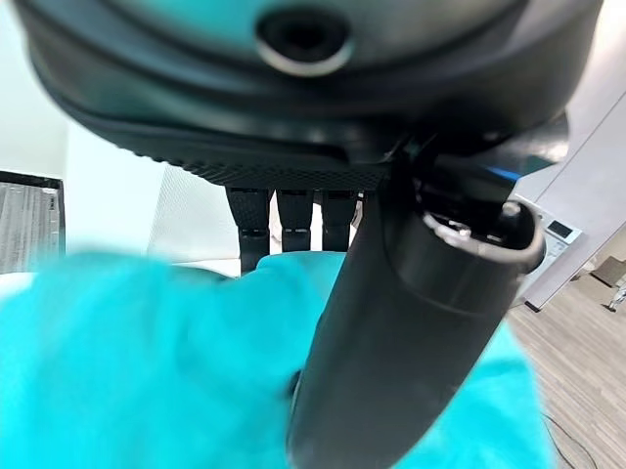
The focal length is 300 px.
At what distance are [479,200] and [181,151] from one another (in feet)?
0.216

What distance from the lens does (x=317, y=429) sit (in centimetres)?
9.0

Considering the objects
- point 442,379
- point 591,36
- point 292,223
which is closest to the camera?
point 591,36

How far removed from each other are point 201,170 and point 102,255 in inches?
5.61

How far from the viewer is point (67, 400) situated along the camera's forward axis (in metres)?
0.131

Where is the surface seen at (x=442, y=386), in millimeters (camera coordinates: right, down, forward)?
(29, 35, 74)

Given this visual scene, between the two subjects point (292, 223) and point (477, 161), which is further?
point (292, 223)

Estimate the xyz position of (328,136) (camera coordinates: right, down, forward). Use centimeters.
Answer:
(0.0, -2.3, 6.1)

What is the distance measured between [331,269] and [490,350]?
87mm

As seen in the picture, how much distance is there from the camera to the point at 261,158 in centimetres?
6.9

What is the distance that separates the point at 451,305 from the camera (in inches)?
2.51

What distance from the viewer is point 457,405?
0.132 metres

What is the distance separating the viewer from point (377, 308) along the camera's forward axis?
0.073 m

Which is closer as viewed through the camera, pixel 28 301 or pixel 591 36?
pixel 591 36

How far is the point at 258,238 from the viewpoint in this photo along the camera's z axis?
136mm

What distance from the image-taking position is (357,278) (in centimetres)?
7.4

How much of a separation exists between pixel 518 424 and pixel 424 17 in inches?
6.04
